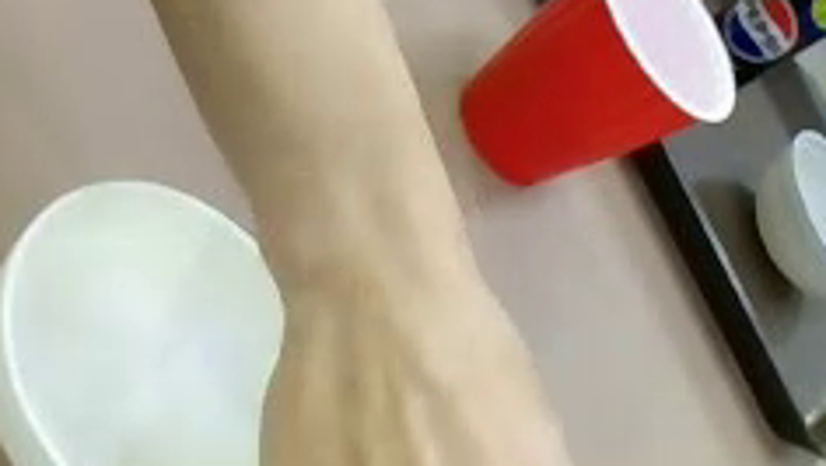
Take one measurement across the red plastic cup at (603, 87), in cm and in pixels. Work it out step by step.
True span ≈ 7.8 cm
Endpoints: (535, 19), (656, 140)
Apparent span = √((656 - 535)² + (140 - 19)²) = 171 px
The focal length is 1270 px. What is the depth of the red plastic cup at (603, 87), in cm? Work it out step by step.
Depth = focal length · true span / apparent span = 1270 · 7.8 / 171 = 57.9 cm
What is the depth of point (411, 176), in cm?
32.4
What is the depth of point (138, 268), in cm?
36.2
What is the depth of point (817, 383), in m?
0.786
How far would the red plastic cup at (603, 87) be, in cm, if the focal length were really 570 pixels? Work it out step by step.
Depth = focal length · true span / apparent span = 570 · 7.8 / 171 = 26.0 cm
